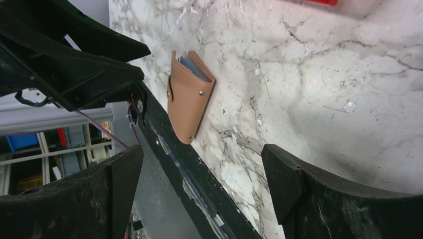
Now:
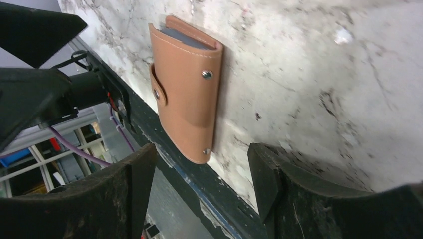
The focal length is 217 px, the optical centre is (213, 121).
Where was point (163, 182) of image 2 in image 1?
[158, 171]
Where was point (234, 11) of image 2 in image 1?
[219, 53]
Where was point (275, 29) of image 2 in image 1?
[234, 64]
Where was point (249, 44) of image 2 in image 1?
[223, 70]
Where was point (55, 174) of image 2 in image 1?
[54, 168]
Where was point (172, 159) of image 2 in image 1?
[169, 148]
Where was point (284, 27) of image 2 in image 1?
[238, 64]
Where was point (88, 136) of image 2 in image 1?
[94, 138]
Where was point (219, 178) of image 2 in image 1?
[199, 158]
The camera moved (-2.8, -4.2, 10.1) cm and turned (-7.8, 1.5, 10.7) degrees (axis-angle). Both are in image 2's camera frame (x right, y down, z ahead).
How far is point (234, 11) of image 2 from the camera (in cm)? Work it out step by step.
Same point in image 1: (219, 53)
Lens distortion: small
Corrected for the turn = (219, 53) rotated by (7.8, -1.5, -10.7) degrees = (197, 20)
Disparity in x = 197 - 234 = -37 px
Pixels from centre = 197 - 213 = -16 px
Depth = (focal length * move right - pixels from centre * move ahead) / disparity = (217 * (-2.8) - (-16) * 10.1) / (-37) = (-607.6 - (-161.6)) / (-37) = -446 / (-37) = 12.1 cm
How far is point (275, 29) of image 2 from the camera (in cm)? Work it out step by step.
Same point in image 1: (234, 64)
Lens distortion: small
Corrected for the turn = (234, 64) rotated by (7.8, -1.5, -10.7) degrees = (215, 29)
Disparity in x = 215 - 275 = -60 px
Pixels from centre = 215 - 213 = 2 px
Depth = (focal length * move right - pixels from centre * move ahead) / disparity = (217 * (-2.8) - 2 * 10.1) / (-60) = (-607.6 - 20.2) / (-60) = -627.8 / (-60) = 10.5 cm
